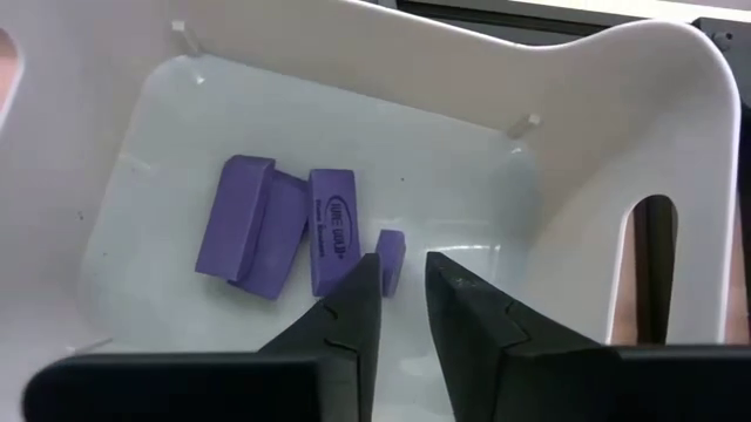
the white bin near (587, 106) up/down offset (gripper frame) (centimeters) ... up 4.3
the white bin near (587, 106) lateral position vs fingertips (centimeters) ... right 6.4
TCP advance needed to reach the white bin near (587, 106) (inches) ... 1.6
